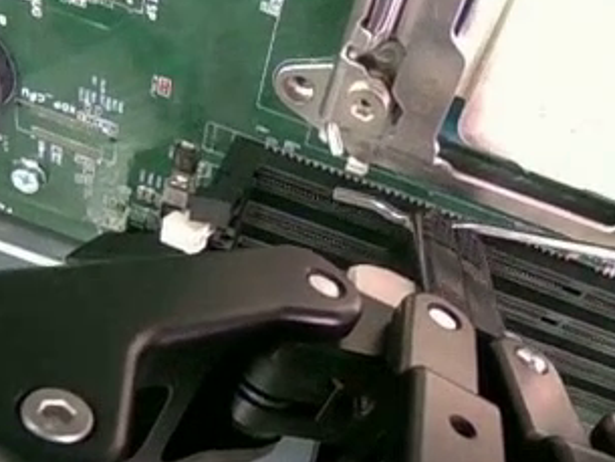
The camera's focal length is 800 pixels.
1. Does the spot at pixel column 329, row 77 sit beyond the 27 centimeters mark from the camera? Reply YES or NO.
NO
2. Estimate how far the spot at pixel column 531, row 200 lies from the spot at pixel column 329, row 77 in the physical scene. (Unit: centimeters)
4.2 centimeters
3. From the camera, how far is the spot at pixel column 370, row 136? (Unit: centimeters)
14.6 centimeters
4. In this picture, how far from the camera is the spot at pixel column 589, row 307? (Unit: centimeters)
16.0 centimeters
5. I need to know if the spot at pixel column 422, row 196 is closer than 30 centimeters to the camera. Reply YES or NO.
YES
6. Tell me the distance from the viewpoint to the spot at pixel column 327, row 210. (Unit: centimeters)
16.0 centimeters
